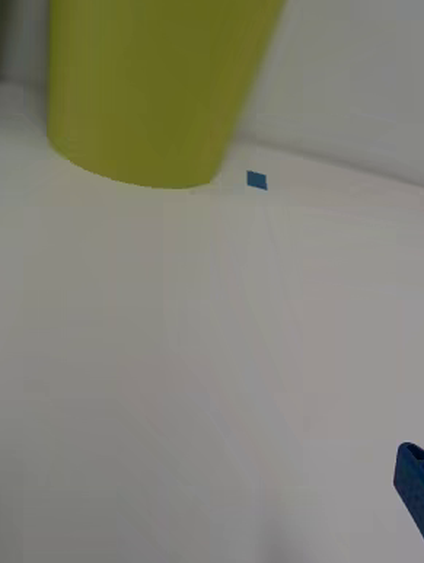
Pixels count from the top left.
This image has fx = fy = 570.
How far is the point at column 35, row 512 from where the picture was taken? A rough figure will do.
20 centimeters.

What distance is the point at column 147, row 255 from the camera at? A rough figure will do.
37 centimeters.

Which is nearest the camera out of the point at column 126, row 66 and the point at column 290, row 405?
The point at column 290, row 405.

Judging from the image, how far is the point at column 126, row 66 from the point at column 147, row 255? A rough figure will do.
14 centimeters.

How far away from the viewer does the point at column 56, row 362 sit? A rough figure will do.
27 centimeters.

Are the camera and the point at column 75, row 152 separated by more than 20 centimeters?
Yes.

